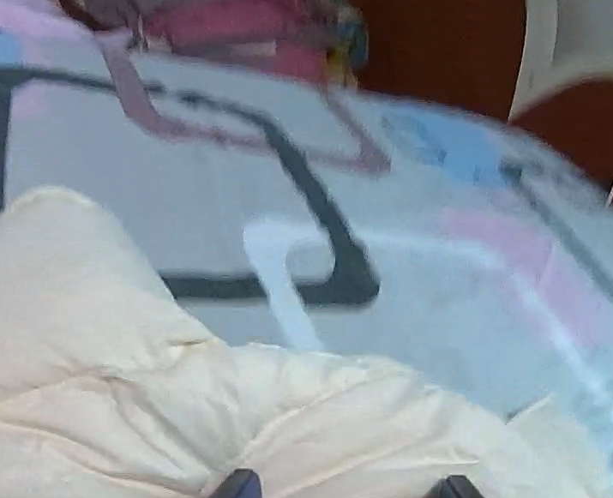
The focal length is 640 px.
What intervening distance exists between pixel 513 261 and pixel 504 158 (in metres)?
0.275

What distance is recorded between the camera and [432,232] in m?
0.490

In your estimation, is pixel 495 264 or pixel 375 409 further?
pixel 495 264

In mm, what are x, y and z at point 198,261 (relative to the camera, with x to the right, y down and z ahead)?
(-58, 6, 339)

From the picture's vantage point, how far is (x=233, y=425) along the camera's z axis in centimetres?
15.3

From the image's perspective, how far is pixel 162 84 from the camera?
0.502 m

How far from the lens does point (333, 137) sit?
0.556 m

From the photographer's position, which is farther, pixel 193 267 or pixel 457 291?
pixel 457 291

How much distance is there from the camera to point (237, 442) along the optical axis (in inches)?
6.01

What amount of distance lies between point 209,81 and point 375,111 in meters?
0.199

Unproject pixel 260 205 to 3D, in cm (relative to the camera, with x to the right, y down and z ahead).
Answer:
(-3.0, -2.8, 41.1)

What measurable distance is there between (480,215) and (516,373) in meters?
0.218

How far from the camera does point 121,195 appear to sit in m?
0.358

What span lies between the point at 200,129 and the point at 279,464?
348mm

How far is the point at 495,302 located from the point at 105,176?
0.908 ft

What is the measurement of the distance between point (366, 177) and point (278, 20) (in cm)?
89.0

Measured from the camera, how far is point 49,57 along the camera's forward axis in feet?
1.531

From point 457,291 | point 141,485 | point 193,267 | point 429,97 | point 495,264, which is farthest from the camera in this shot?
point 429,97

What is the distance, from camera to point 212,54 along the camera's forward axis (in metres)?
1.223

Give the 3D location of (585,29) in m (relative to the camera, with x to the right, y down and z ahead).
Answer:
(0.545, -0.460, 1.154)

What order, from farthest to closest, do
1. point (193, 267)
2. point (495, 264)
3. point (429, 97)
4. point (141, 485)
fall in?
point (429, 97) → point (495, 264) → point (193, 267) → point (141, 485)

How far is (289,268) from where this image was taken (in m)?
0.368

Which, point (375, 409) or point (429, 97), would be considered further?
point (429, 97)
